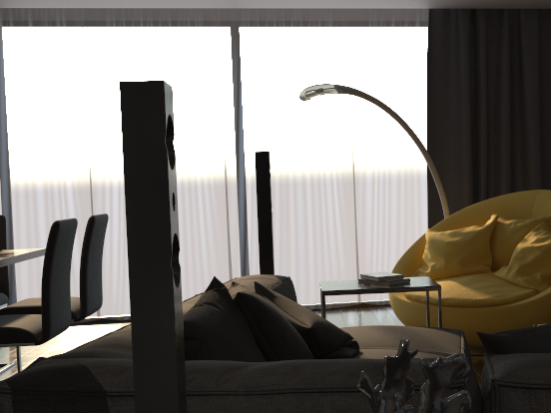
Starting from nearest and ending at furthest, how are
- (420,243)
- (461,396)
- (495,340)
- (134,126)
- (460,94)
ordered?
(461,396) < (134,126) < (495,340) < (420,243) < (460,94)

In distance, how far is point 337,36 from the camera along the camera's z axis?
7579mm

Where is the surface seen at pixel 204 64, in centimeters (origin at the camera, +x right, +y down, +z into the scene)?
(-58, -118, 747)

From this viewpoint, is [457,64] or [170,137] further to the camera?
[457,64]

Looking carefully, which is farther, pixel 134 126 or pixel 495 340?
pixel 495 340

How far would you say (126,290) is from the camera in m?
7.50

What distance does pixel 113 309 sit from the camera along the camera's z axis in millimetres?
7502

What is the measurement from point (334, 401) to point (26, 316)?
3.00 m

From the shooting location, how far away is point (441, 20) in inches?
287

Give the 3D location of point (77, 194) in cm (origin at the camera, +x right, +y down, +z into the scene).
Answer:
(-161, -10, 747)

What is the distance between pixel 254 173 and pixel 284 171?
0.26 m

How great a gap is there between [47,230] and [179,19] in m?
2.06

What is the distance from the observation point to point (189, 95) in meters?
7.53

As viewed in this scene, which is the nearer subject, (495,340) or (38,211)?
(495,340)

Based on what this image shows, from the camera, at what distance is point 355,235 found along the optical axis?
762 centimetres

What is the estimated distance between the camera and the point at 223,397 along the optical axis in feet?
6.13

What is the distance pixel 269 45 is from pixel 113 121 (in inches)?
56.4

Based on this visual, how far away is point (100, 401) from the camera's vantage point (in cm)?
192

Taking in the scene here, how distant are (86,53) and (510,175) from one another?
367cm

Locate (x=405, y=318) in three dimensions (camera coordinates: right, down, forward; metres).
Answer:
(0.84, 0.73, 5.62)

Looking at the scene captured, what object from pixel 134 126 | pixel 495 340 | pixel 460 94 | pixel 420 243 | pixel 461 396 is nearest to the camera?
pixel 461 396

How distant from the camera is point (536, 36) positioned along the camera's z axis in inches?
286

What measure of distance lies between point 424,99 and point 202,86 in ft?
6.26
